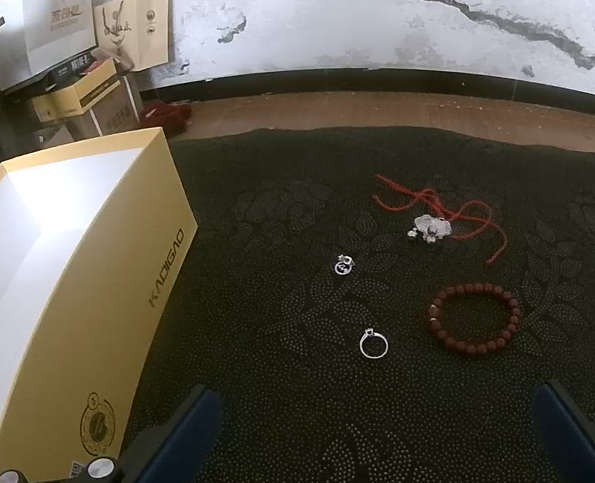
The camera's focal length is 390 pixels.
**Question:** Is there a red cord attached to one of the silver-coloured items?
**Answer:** Yes, there is.

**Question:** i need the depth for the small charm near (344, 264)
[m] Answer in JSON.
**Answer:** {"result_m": 0.30}

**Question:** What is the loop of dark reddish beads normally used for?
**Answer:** It is normally worn around the wrist as jewellery.

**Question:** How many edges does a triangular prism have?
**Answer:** Nine edges.

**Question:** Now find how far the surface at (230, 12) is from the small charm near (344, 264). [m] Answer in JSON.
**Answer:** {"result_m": 1.47}

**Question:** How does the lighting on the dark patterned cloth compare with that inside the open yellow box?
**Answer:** The cloth is much dimmer.

